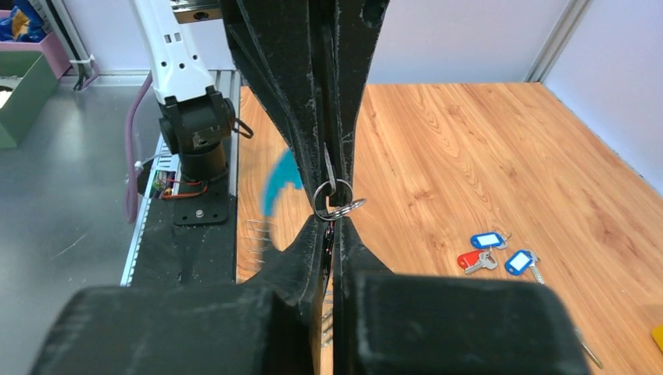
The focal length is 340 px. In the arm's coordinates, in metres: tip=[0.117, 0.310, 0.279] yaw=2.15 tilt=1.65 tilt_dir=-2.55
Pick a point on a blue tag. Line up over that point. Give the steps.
Blue tag: at (518, 262)
Going straight down, the gripper lands at: (314, 226)
Offset right in the image ≈ 0.290 m
Offset up in the image ≈ 0.155 m (as if seen from straight overhead; perspective puts the point's pixel below the landing spot)
Image right, in the arm's axes = (cos(yaw), sin(yaw)) = (cos(2.15), sin(2.15)) = (-0.547, 0.837)
Image up, in the arm's axes = (-sin(yaw), cos(yaw)) = (-0.837, -0.547)
Move = offset right × image right + offset up × image up = 0.290 × (-0.547, 0.837) + 0.155 × (-0.837, -0.547) = (-0.288, 0.158) m
Target = tip + move = (0.117, 0.310) + (-0.288, 0.158) = (-0.171, 0.468) m
Distance to move = √((-0.288)² + 0.158²) = 0.328 m
Lined up before the move (within 0.02 m)? 0.328 ≥ 0.02, so no
